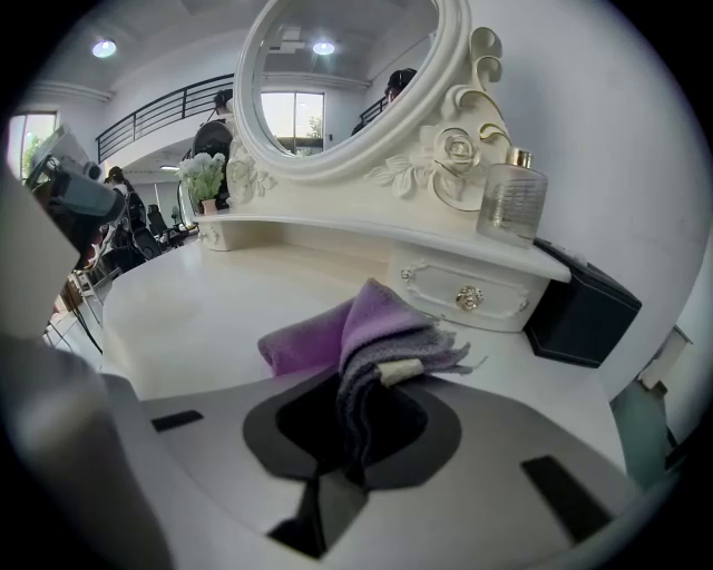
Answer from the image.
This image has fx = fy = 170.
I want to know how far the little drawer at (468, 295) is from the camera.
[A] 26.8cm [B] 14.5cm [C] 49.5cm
B

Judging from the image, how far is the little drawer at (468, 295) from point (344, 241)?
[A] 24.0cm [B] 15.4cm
A

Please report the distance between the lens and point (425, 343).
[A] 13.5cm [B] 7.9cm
B

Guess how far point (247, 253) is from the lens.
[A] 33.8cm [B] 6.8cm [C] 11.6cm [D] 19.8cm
A

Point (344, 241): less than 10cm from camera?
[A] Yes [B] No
B

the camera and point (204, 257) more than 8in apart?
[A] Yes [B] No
A

